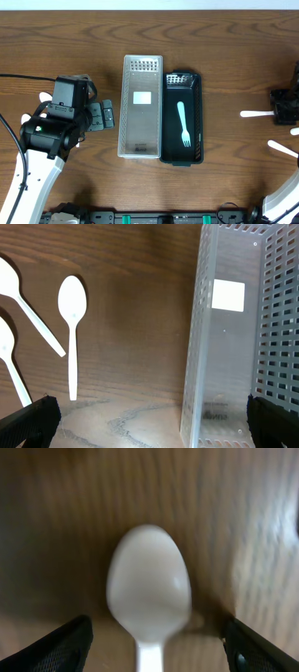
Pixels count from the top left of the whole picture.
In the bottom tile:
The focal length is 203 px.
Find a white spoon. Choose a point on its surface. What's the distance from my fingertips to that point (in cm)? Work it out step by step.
Where the fingertips would meet: at (156, 633), depth ≈ 9.5 cm
White spoon: at (149, 585), depth ≈ 8.3 cm
Ahead = object depth - fingertip depth = 8.3 - 9.5 = -1.2 cm
Right of the fingertips ≈ -0.3 cm
Down from the fingertips ≈ -2.4 cm
Straight-line distance = √(ahead² + right² + down²) = √((-1.2)² + (-0.3)² + (-2.4)²) = 2.7 cm
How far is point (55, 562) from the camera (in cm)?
8.8
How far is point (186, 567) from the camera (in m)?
0.083
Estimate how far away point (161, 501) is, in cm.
7.3
